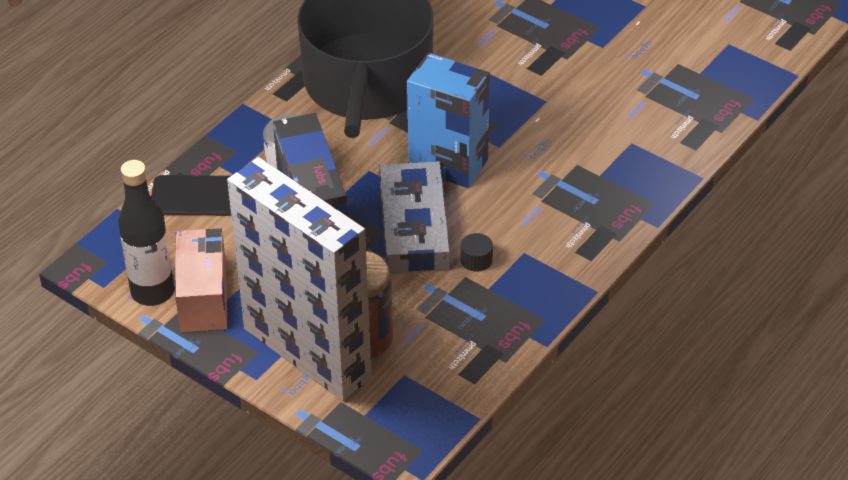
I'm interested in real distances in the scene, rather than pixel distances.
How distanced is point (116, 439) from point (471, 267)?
99.5 centimetres

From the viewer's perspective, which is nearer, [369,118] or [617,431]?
[369,118]

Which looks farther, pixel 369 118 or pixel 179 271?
pixel 369 118

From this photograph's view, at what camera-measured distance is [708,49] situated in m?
3.051

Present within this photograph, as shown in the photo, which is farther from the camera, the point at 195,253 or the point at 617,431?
the point at 617,431

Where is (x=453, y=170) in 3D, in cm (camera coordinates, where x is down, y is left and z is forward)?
(-9.9, -4.2, 283.7)

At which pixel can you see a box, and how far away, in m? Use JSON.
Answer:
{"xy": [449, 118], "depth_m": 2.767}

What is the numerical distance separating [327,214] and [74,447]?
1208 mm

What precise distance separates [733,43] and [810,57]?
11.8 cm

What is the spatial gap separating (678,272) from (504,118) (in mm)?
887

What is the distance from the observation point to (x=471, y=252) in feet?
8.926

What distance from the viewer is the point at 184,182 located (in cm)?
285.1

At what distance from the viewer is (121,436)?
11.391 ft

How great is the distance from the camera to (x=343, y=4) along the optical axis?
3029mm

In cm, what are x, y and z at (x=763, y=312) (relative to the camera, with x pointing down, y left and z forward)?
(13.2, -62.0, 365.6)

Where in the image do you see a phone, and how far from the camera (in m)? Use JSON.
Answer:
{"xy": [192, 195], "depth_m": 2.833}

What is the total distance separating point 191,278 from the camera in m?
2.638

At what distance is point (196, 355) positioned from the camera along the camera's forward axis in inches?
103.92

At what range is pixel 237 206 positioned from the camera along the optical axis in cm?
248.7
